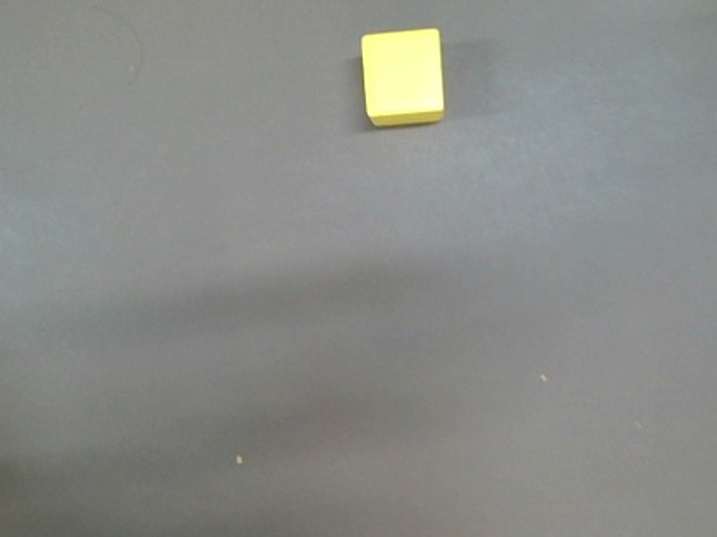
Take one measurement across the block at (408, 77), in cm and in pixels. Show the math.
Real size ≈ 5.0 cm
Edge pixels: (363, 81), (442, 75)
Size in the image = √((442 - 363)² + (81 - 75)²) = 79 px
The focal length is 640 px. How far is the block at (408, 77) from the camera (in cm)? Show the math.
Depth = focal length · real size / size in the image = 640 · 5.0 / 79 = 40.5 cm
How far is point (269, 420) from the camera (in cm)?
50.1
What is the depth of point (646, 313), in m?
0.471
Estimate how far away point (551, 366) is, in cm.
48.2
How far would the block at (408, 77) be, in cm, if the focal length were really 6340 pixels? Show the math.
Depth = focal length · real size / size in the image = 6340 · 5.0 / 79 = 401.3 cm
